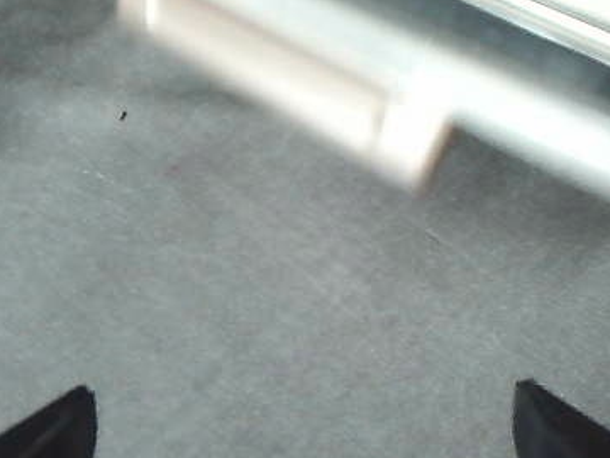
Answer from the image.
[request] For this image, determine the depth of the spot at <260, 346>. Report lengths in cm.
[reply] 32.6
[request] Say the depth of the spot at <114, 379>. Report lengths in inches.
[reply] 13.1
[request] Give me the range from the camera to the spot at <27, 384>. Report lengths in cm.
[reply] 34.0
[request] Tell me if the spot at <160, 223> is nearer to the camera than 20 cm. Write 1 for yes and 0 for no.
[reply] 0
